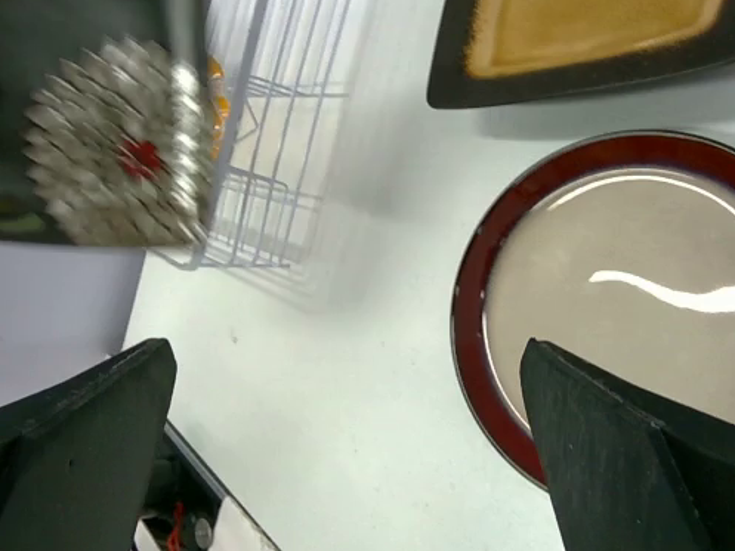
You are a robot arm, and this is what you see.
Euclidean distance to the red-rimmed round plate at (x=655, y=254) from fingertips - 0.23 meters
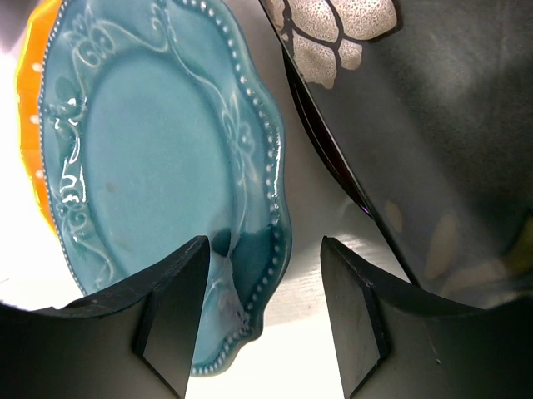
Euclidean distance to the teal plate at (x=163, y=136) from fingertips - 0.07 meters
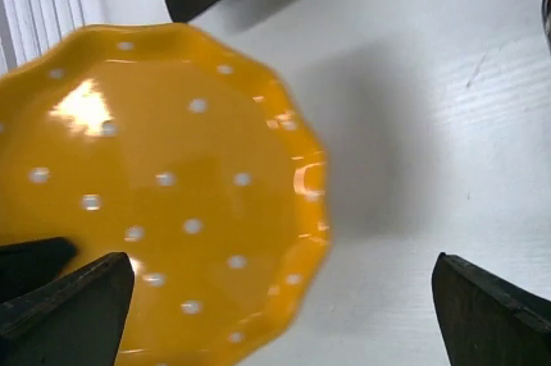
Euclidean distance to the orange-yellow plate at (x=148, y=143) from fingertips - 0.15 meters
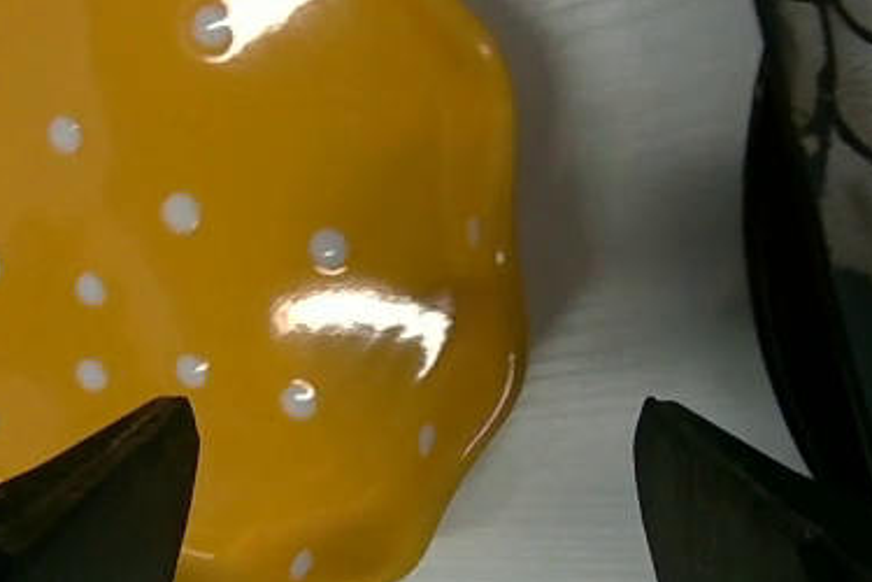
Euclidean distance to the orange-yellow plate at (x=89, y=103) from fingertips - 0.09 meters
